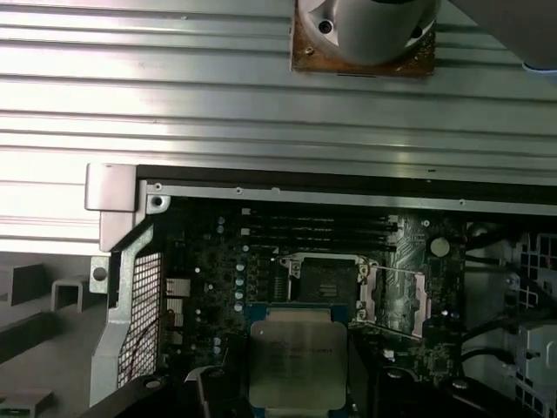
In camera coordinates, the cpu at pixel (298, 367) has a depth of 15.0 centimetres.
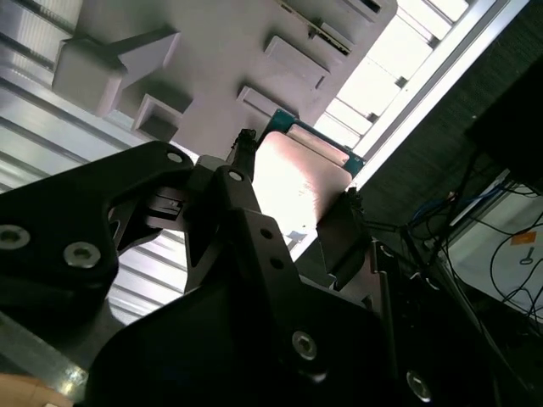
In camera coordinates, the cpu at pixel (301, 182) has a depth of 14.4 centimetres.
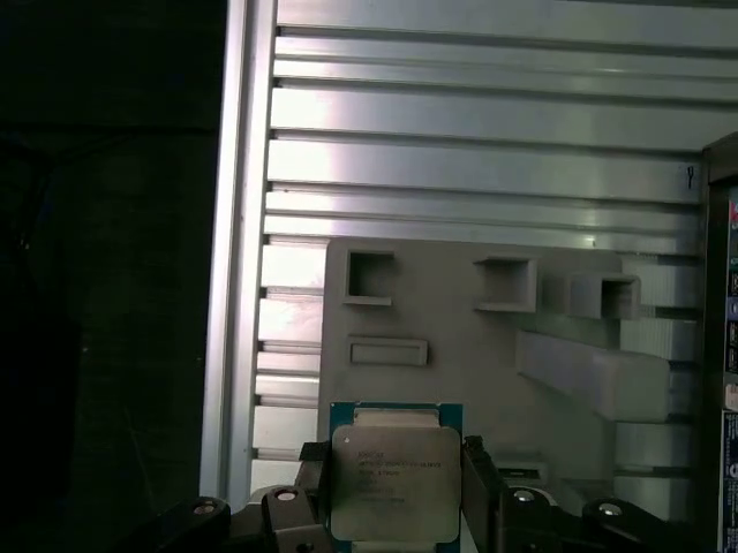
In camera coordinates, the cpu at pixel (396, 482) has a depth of 15.0 centimetres.
